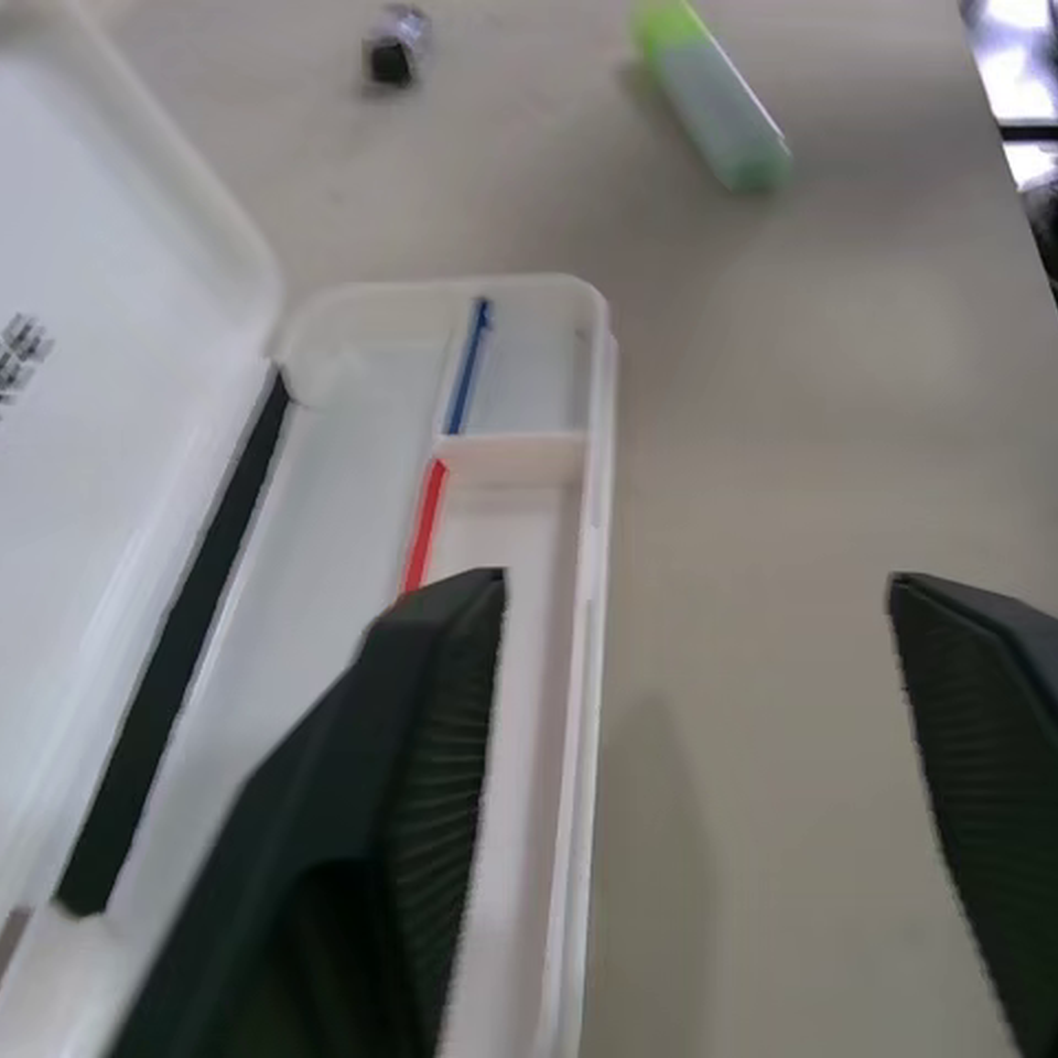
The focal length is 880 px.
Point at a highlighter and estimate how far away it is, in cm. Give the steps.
Pixel: (713, 95)
Edges: (676, 116), (737, 72)
Size in pixels = sqrt((737 - 676)**2 + (116 - 72)**2) = 75 px
Real size ~ 2.5 cm
Depth = focal length * real size / size in pixels = 880 * 2.5 / 75 = 29.3 cm
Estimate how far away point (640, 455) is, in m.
0.211
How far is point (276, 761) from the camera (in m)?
0.067
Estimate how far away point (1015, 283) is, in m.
0.249
